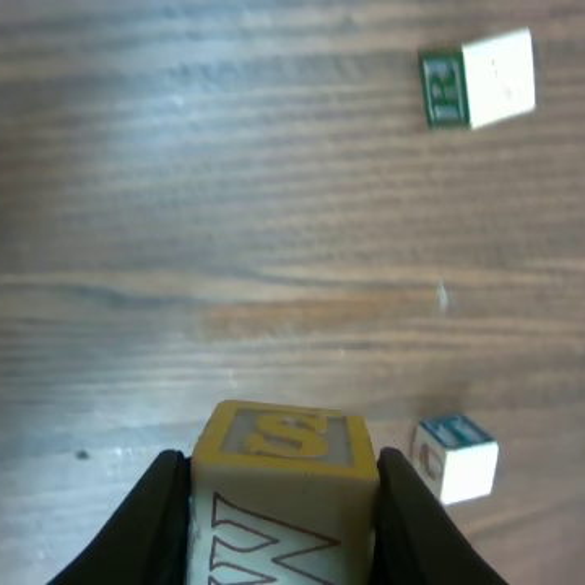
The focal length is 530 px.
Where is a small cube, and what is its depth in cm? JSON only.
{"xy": [455, 459], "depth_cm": 25.9}
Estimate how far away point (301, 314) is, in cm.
24.2
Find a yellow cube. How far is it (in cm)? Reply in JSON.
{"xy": [283, 486], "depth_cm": 7.9}
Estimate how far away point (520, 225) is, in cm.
26.3
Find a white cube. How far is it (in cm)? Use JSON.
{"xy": [483, 80], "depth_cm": 20.1}
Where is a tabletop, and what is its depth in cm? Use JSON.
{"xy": [69, 244], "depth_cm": 20.2}
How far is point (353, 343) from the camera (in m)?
0.255
